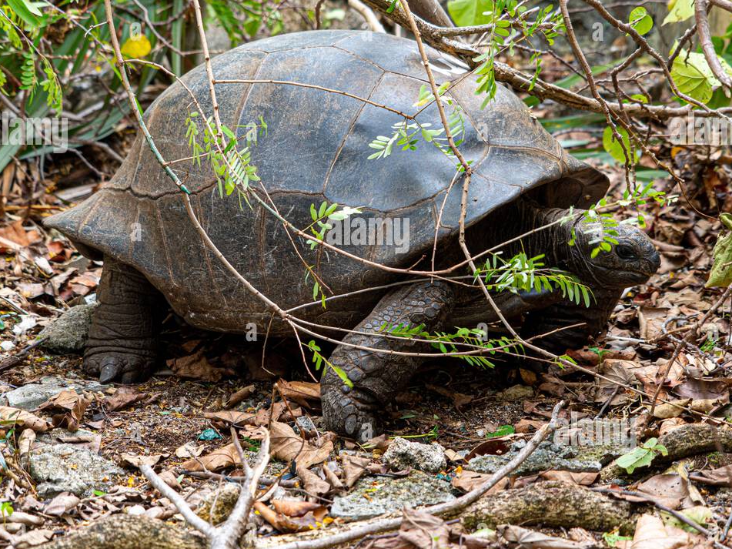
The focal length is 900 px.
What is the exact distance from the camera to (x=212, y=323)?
4507mm

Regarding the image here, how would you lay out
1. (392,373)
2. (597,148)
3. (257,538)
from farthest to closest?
1. (597,148)
2. (392,373)
3. (257,538)

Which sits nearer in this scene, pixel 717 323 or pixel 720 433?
pixel 720 433

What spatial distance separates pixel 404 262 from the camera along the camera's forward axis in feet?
13.2

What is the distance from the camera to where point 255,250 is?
4.22m

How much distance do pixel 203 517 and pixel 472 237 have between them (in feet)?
6.10

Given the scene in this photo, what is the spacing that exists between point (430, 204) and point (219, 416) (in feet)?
4.47

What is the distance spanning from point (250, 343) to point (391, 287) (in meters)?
1.12

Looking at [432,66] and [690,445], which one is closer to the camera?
[690,445]

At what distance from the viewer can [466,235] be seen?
418 cm

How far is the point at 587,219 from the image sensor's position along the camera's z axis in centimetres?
372

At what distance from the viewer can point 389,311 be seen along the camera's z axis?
3974 millimetres

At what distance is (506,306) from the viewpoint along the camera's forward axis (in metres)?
4.21

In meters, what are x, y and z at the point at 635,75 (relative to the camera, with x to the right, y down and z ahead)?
(1.28, -0.94, 4.28)

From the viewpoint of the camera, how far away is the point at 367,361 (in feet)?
12.8

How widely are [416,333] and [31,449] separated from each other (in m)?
1.61

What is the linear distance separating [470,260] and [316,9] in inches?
110

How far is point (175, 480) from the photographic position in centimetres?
348

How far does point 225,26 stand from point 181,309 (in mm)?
3368

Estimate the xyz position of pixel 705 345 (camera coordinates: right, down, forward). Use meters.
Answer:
(1.67, 0.35, 4.43)

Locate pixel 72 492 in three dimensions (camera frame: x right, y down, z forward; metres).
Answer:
(-1.09, 0.81, 3.36)

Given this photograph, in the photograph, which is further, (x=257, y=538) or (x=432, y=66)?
(x=432, y=66)

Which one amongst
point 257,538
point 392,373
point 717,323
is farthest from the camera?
point 717,323
